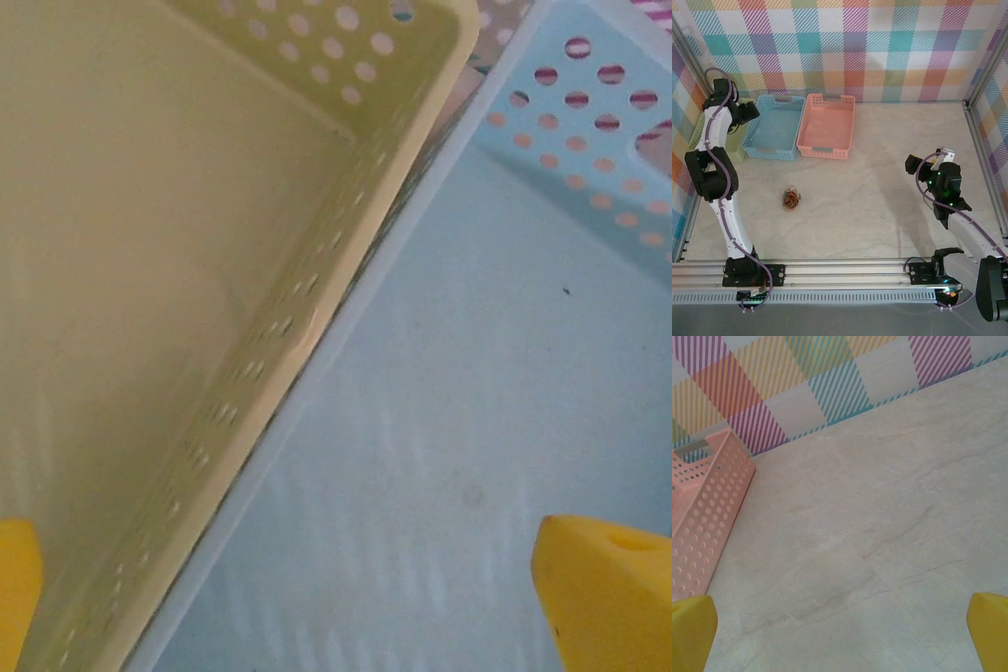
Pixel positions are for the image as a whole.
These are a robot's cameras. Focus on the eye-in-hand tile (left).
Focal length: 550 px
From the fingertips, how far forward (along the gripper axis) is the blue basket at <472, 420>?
approximately 127 millimeters
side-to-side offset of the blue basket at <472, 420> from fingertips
right: 81 millimeters
